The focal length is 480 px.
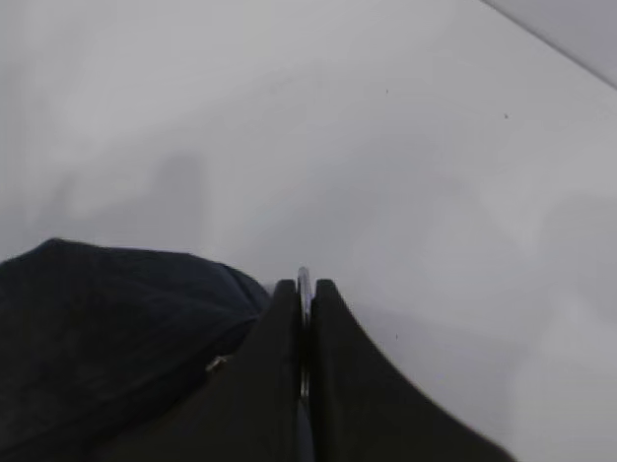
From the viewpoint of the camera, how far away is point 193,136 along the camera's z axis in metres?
0.33

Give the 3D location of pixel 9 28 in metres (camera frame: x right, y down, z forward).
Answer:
(-0.263, -0.179, 0.422)

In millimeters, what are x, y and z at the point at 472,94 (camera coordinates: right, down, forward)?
(104, -87, 304)

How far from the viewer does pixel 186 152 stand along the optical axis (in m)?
0.33

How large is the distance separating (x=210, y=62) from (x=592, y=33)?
25.1 centimetres

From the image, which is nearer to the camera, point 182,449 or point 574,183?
point 182,449

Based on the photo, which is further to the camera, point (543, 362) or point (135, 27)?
point (135, 27)

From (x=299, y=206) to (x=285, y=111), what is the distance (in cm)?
7.3

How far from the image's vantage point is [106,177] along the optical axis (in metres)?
0.33

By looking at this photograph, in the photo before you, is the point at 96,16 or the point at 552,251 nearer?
the point at 552,251

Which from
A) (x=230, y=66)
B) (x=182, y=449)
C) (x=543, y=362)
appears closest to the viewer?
(x=182, y=449)

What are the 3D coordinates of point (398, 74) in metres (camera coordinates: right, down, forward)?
(0.060, -0.105, 0.321)

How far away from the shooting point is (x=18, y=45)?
1.345 feet

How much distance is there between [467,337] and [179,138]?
225mm

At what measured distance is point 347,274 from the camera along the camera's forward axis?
0.898ft

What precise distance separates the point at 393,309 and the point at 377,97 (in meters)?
0.14

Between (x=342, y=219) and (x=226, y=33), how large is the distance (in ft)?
0.61

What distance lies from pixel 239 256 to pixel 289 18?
0.627 feet

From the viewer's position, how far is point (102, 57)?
38.4 centimetres

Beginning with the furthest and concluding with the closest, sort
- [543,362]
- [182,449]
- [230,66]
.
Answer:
[230,66]
[543,362]
[182,449]

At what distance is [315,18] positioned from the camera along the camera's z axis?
0.35 metres

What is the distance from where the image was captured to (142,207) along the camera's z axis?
0.32 metres

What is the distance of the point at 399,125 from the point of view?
305mm
